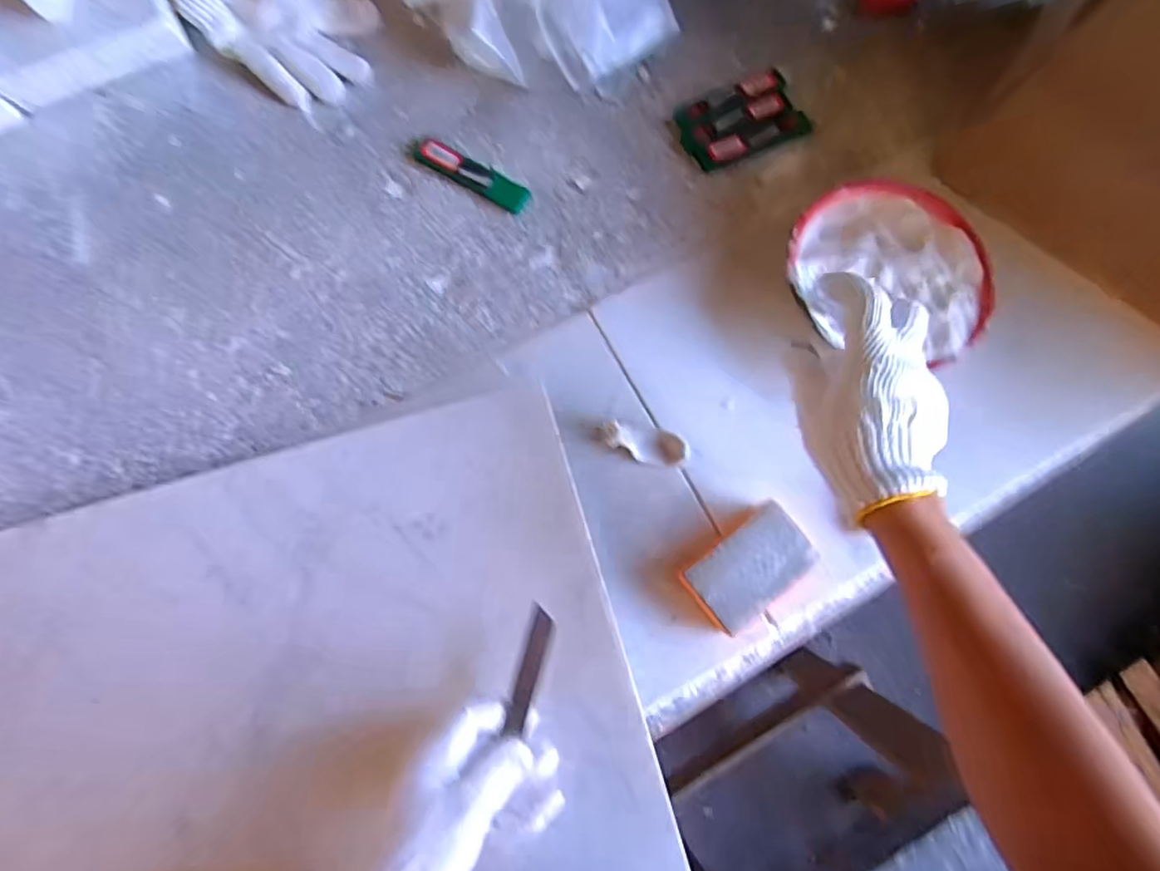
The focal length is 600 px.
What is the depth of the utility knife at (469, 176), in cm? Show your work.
Edges: (412, 142), (526, 205)
Actual size parallel to the image plane ≈ 12.0 cm
Size in pixels = sqrt((526 - 412)^2 + (205 - 142)^2) = 130 px
Depth = focal length * actual size / size in pixels = 600 * 12.0 / 130 = 55.4 cm
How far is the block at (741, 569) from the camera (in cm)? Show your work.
Edges: (703, 609), (798, 526)
Actual size parallel to the image plane ≈ 9.6 cm
Size in pixels = sqrt((798 - 703)^2 + (609 - 526)^2) = 126 px
Depth = focal length * actual size / size in pixels = 600 * 9.6 / 126 = 45.7 cm
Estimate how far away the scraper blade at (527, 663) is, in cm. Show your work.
Edges: (546, 611), (511, 736)
Actual size parallel to the image plane ≈ 8.7 cm
Size in pixels = sqrt((546 - 511)^2 + (736 - 611)^2) = 130 px
Depth = focal length * actual size / size in pixels = 600 * 8.7 / 130 = 40.2 cm
